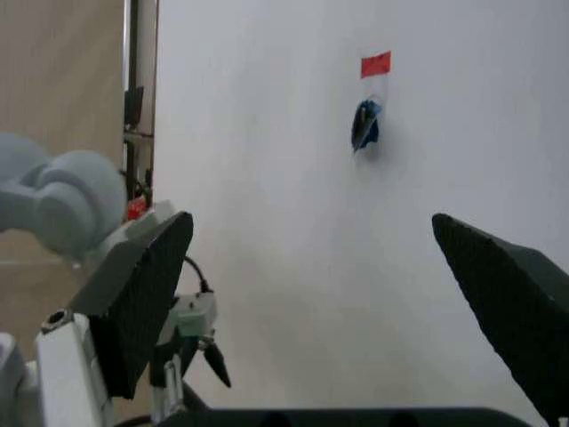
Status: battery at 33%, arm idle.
Input: What's the z-distance of the spot at pixel (253, 261) from the camera (cm)?
Output: The picture puts the spot at pixel (253, 261) at a depth of 67.0 cm.
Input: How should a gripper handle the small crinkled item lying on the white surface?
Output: Pinch it gently from both sides, since it looks light and flexible.
Input: how far away is the point at (293, 267) from the spot at pixel (336, 130)
Measure in cm.
Output: A straight line from the spot at pixel (336, 130) to the point at (293, 267) would be 21.9 cm long.
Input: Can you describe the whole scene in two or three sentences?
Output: Two dark gripper fingers frame a mostly bare white surface with one small blue, clear and red item on it. On the left, parts of a white robot arm and another gripper are visible against a tan background.
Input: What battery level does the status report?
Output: 33%
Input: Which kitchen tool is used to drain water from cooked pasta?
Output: A colander
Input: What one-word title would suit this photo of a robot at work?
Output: Gripper
Input: Which one is closer up, the spot at pixel (430, 297) or the point at (293, 267)?
Output: Between the spot at pixel (430, 297) and the point at (293, 267), the one that comes first in depth is the spot at pixel (430, 297).
